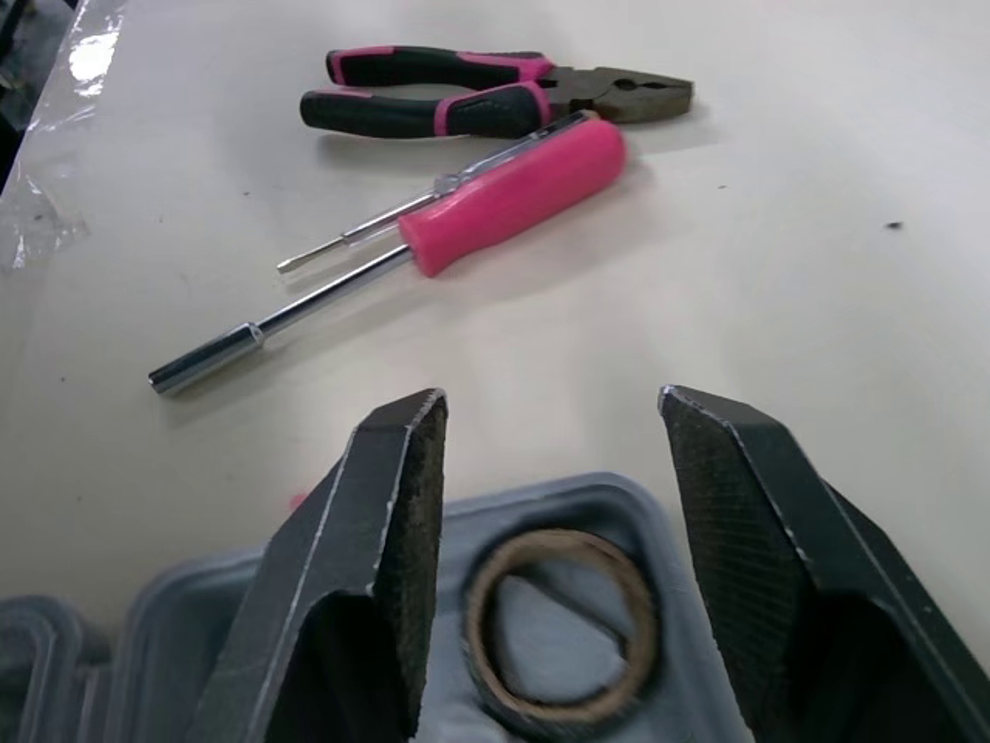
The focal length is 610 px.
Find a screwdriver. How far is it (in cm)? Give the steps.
Pixel: (565, 163)
Edge pixels: (150, 381), (621, 133)
Span in pixels = √((621 − 150)² + (381 − 133)²) = 532 px
Physical span ≈ 16.9 cm
Distance from the camera = focal length × physical span ÷ span in pixels = 610 × 16.9 ÷ 532 = 19.4 cm
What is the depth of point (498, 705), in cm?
11.9
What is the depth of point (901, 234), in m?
0.20
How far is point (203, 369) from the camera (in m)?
0.18
